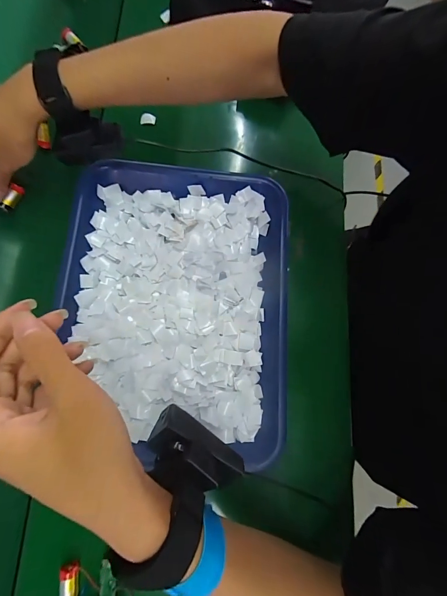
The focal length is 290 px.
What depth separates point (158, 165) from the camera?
0.361 meters

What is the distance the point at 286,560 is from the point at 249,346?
188 mm

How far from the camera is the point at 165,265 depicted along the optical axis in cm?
35.4

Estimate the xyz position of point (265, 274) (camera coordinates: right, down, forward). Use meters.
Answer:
(0.051, -0.029, 0.362)

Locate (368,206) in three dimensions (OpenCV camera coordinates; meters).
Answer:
(0.299, -0.189, 0.606)

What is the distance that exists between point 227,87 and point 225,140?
13.8 centimetres

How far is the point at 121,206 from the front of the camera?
369mm

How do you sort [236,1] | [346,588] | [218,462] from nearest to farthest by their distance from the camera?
[218,462]
[346,588]
[236,1]

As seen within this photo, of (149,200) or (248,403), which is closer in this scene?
(248,403)

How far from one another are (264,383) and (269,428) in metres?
0.047

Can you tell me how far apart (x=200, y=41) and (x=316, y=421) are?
1.462ft

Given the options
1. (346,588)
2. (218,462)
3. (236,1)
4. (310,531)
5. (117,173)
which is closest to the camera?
(218,462)

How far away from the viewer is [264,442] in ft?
1.003

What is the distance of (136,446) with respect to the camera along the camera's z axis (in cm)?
29.9

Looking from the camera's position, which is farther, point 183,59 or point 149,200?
point 149,200

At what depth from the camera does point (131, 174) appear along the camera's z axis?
363 mm

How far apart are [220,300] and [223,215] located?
0.111m

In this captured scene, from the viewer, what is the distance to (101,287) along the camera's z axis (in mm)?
339

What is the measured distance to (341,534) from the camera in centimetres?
28.9

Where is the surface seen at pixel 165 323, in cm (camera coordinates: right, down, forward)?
(-6.7, 2.9, 33.9)

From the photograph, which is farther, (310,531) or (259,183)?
(259,183)

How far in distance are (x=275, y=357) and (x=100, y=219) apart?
266 millimetres

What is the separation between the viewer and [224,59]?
26.8 cm
